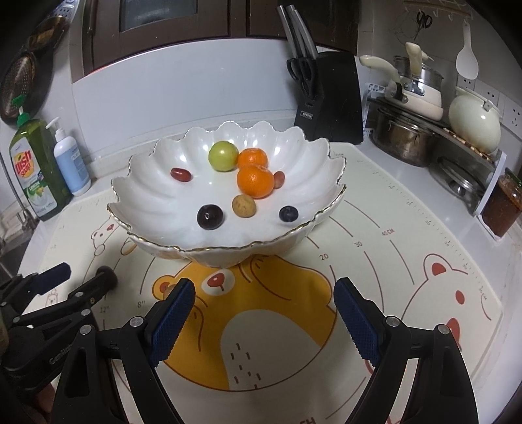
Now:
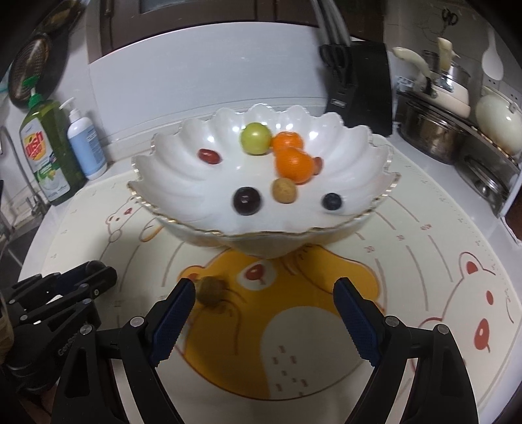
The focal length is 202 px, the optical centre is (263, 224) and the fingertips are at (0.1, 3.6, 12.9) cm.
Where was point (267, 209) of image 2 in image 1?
[228, 223]
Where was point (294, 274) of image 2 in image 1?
[250, 281]
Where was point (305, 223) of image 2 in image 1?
[261, 235]
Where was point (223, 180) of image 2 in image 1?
[194, 197]
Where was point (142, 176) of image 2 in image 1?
[119, 197]
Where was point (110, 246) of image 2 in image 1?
[95, 259]
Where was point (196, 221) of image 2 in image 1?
[165, 237]
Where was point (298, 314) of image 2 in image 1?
[253, 316]
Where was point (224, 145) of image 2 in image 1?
[195, 163]
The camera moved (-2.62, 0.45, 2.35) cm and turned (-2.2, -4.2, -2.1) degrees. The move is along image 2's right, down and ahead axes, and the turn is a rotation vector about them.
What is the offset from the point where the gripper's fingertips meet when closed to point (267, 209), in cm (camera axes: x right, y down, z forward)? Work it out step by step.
In image 1: (228, 223)
Lens distortion: small
Corrected for the turn = (228, 223) rotated by (2.2, 4.2, 2.1) degrees = (243, 214)
Parallax in x = 243 - 267 = -24 px
Pixels from centre = 243 - 263 = -20 px
Depth = (focal length * move right - pixels from centre * move ahead) / parallax = (202 * (-2.62) - (-20) * 2.35) / (-24) = (-529.24 - (-47)) / (-24) = -482.24 / (-24) = 20.1 cm
Right of the camera = (x - centre x) * depth / focal length = (267 - 263) * 20.1 / 202 = 0.4 cm
Down from the camera = (y - centre y) * depth / focal length = (209 - 224) * 20.1 / 202 = -1.5 cm
From the fingertips = (right, down, depth) - fingertips = (0.4, -1.5, 20.1) - (0.1, 3.6, 12.9) = (0.3, -5.1, 7.2) cm
Would the fingertips close on that exact spot? no
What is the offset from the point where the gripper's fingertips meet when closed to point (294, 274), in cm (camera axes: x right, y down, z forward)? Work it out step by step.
In image 1: (250, 281)
Lens distortion: too large to triangulate
Depth by eye ≈ 16.4 cm
Right of the camera ≈ 2.6 cm
Down from the camera ≈ 4.2 cm
From the fingertips = (right, down, depth) - fingertips = (2.6, 4.2, 16.4) - (0.1, 3.6, 12.9) = (2.5, 0.6, 3.5) cm
Would the fingertips close on that exact spot? no
